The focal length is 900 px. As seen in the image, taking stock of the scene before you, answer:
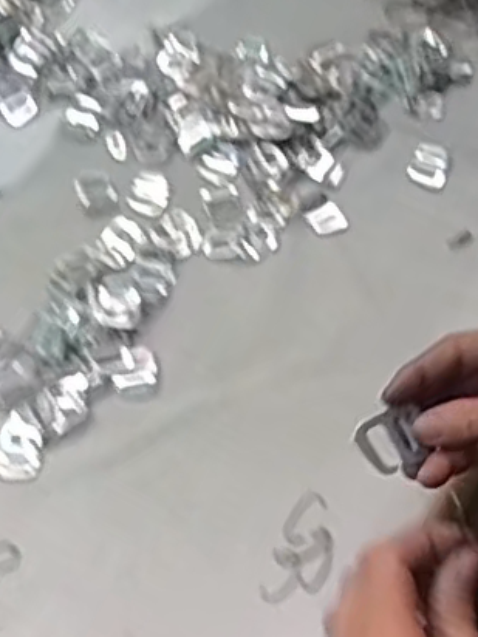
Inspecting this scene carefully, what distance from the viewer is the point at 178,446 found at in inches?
21.74

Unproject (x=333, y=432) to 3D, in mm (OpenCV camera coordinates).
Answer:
(59, 70, 557)

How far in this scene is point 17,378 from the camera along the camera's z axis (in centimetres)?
57.8

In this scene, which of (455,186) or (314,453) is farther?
(455,186)

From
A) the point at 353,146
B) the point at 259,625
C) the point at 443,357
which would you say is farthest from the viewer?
the point at 353,146

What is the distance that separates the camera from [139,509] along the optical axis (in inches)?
20.78

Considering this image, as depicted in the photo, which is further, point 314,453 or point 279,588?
point 314,453

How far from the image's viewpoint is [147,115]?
70.3 cm

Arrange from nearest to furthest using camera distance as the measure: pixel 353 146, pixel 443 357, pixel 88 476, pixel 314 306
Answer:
pixel 443 357 < pixel 88 476 < pixel 314 306 < pixel 353 146

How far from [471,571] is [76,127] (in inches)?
19.34

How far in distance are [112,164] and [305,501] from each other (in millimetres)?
302

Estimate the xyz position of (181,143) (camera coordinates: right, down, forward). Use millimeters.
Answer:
(-43, -133, 690)

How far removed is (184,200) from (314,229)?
0.320 feet

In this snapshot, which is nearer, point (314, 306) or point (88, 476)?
point (88, 476)

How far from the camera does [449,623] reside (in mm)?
323

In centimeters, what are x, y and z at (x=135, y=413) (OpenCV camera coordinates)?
(-6.4, 5.9, 56.6)

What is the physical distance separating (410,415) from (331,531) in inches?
5.52

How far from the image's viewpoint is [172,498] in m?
0.532

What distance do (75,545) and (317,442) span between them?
15.5 centimetres

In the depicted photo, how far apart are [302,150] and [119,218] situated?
0.473 feet

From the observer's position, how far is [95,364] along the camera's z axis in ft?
1.896

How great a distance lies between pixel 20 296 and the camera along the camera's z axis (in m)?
0.615

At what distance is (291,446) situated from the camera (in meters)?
0.552
